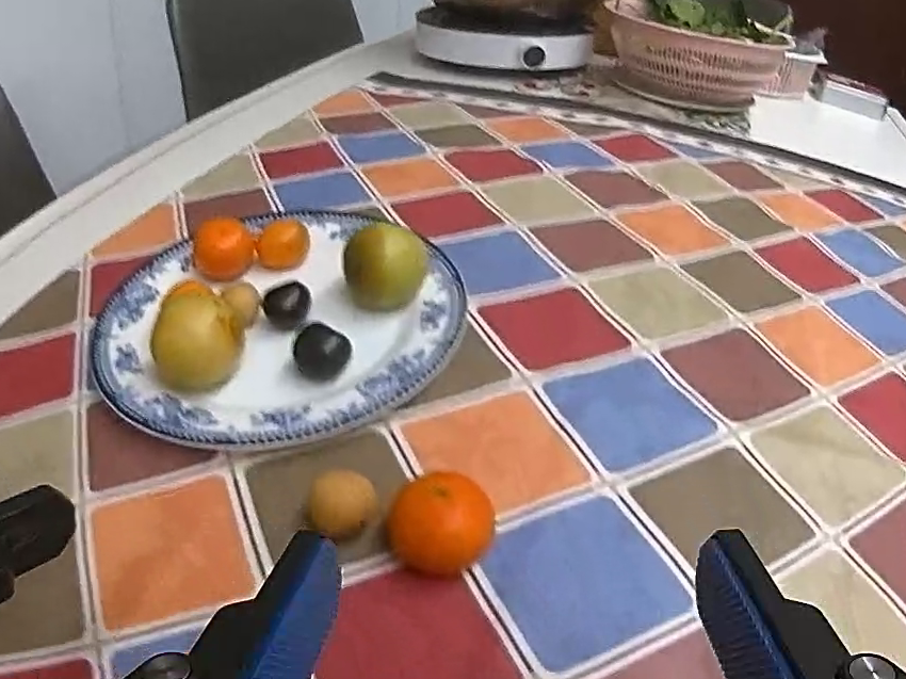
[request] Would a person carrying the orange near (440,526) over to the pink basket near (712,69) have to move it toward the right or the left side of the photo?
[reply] right
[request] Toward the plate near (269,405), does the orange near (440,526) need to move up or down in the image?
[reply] up
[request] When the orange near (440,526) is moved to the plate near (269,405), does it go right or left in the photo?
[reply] left
